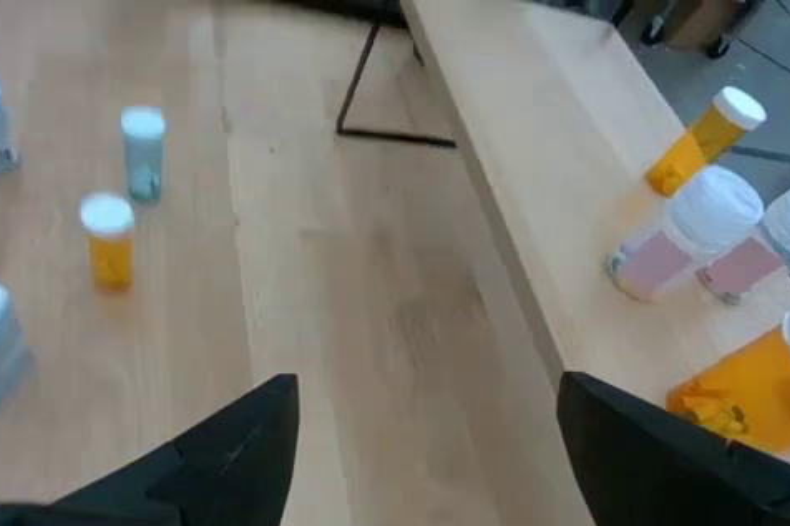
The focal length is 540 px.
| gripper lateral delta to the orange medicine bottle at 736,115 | Right by 7.1 inches. |
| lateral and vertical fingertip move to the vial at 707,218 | Right by 5.2 inches, up by 0.3 inches. |
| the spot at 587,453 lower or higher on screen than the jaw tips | Lower. |
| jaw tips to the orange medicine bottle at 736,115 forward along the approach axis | 8.1 inches. |
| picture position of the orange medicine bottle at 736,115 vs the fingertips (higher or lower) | Higher. |
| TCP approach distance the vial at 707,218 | 5.2 inches. |
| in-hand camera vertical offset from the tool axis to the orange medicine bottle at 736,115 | Up by 1.9 inches. |
